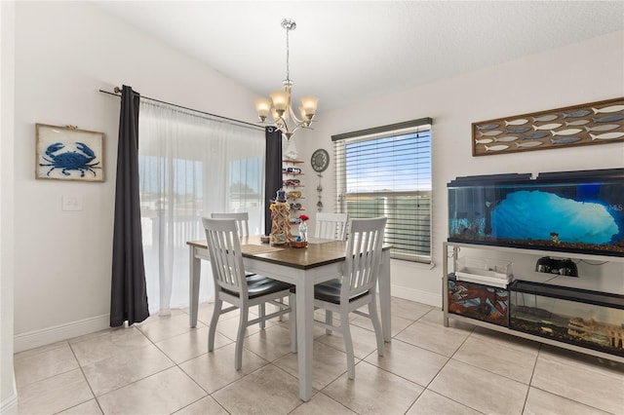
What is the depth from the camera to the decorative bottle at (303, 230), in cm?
241.8
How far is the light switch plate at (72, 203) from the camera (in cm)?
249.6
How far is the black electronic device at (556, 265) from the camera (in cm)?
234.8
